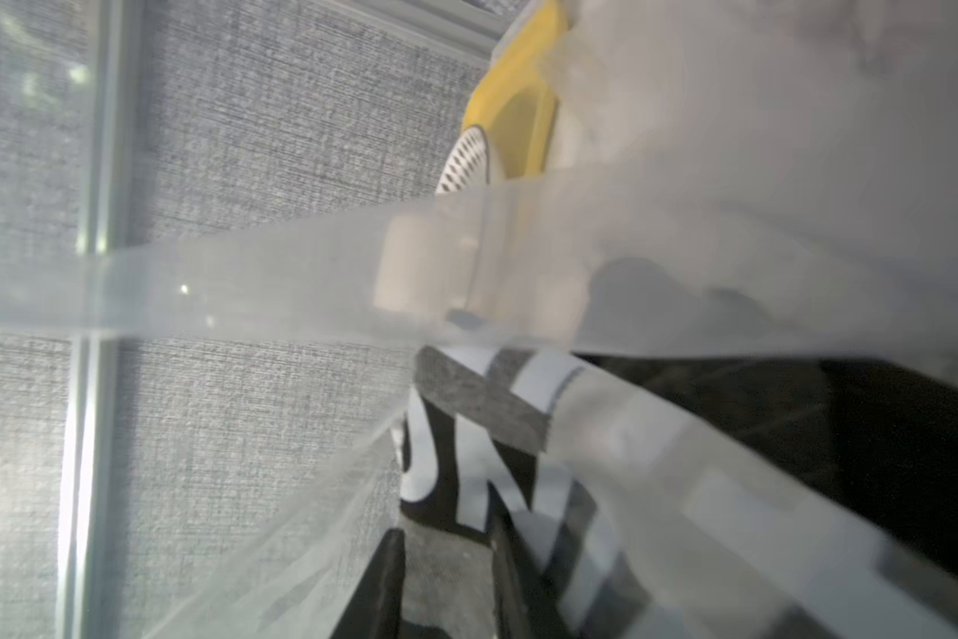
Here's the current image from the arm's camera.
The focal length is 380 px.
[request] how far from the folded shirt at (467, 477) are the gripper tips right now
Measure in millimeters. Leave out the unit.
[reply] 19
